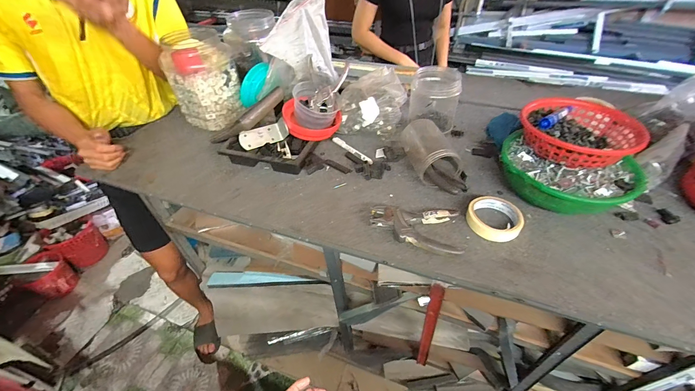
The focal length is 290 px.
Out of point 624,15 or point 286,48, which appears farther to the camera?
point 624,15

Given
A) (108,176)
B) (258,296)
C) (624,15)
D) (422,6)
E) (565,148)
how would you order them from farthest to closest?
1. (624,15)
2. (422,6)
3. (258,296)
4. (108,176)
5. (565,148)

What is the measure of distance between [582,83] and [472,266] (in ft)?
5.162

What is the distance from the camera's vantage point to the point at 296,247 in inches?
30.08

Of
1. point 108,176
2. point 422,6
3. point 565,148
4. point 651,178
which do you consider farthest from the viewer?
point 422,6

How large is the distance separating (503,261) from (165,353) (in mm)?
1520

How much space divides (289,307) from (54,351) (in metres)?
1.266

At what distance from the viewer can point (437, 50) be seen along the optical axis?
139.2cm

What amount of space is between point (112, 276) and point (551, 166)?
2.109m

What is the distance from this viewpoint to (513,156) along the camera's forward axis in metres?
0.589

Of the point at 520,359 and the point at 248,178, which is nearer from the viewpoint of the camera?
the point at 248,178

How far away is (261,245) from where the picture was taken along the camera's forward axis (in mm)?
805

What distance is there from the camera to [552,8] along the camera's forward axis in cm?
196.1

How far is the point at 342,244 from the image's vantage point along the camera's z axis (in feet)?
1.766

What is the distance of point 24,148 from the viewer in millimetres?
1540

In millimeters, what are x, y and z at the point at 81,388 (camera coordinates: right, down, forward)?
(-1133, 820, 1251)

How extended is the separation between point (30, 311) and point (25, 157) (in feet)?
2.598

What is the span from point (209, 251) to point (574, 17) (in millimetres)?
2523

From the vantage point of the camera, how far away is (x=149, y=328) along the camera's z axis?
144.7cm

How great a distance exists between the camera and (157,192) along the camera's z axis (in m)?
0.655

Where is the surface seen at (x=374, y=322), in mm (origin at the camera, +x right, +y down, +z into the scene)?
(79, 378, 880)

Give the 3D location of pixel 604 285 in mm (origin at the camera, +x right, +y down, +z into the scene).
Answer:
(403, 141, 463)
